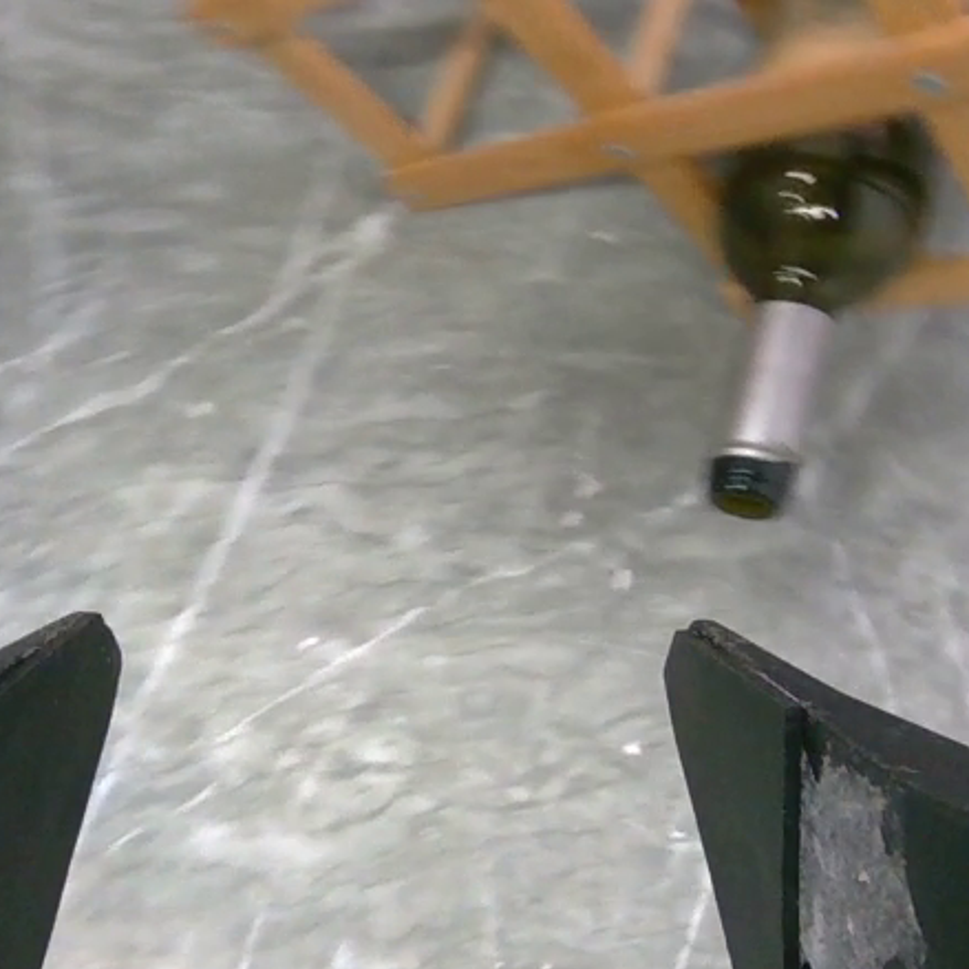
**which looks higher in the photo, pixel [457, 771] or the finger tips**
The finger tips.

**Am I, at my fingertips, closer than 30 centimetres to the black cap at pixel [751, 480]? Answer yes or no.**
Yes.

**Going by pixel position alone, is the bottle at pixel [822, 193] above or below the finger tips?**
Above.

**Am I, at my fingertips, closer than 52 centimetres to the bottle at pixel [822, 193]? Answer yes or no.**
Yes.

